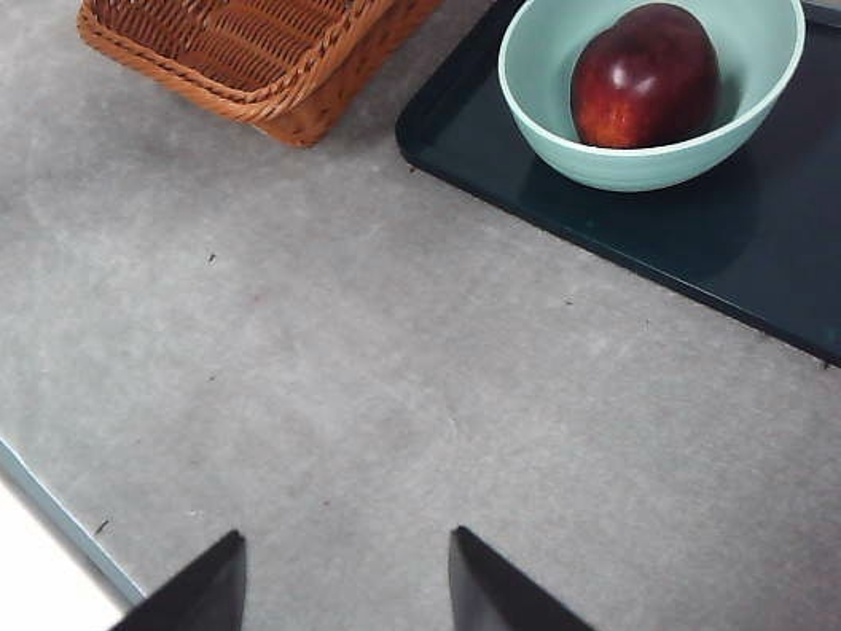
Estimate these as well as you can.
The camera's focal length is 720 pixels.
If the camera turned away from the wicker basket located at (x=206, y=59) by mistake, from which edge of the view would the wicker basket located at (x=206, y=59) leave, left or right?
left
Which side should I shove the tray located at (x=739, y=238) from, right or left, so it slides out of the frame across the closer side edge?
left
